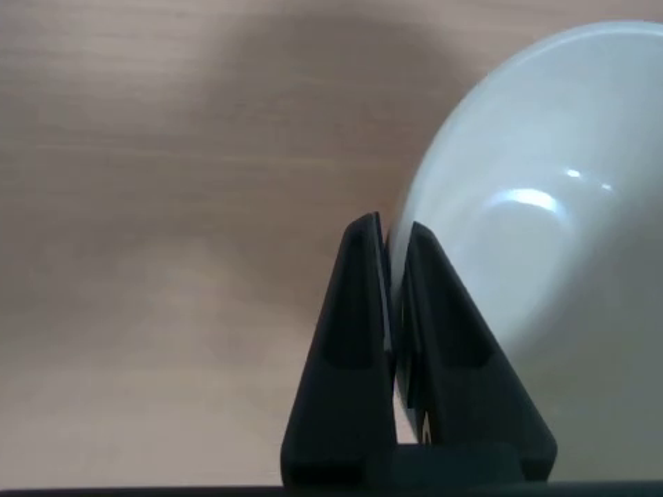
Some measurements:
does the deep bowl at (605, 207) exceed 80 mm in distance from the camera
Answer yes or no. Yes.
Is the surface at (82, 381) farther from the camera than the surface at (612, 152)? Answer yes or no. Yes.
How far back from the lens is the surface at (602, 293)? (Unit: millimeters) Number only. 175
So how far is the surface at (229, 84) from the deep bowl at (605, 207)? (Unit: millimeters) Number only. 165
Give me the depth of the surface at (245, 35). (Unit: millimeters) Number only. 204
